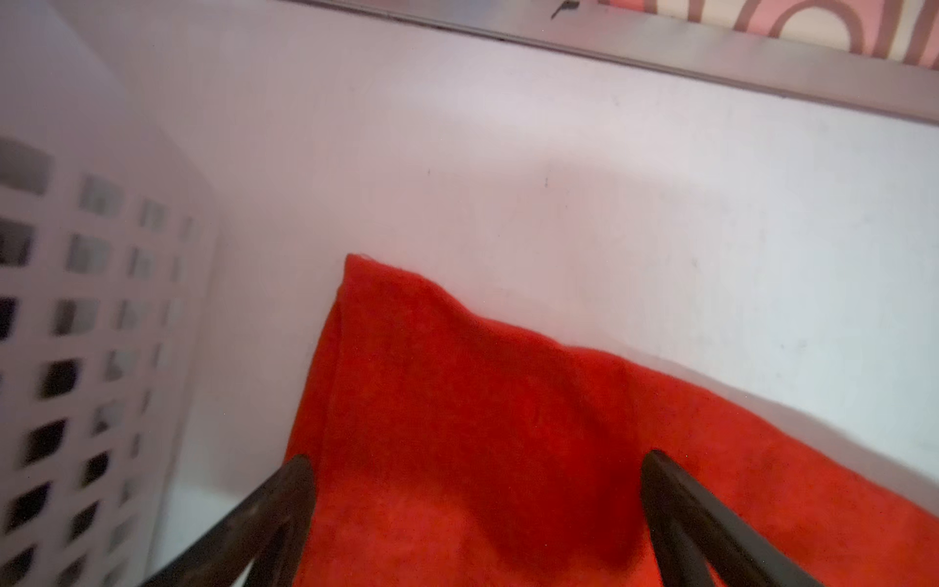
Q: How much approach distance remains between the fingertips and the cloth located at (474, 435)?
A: 0.3in
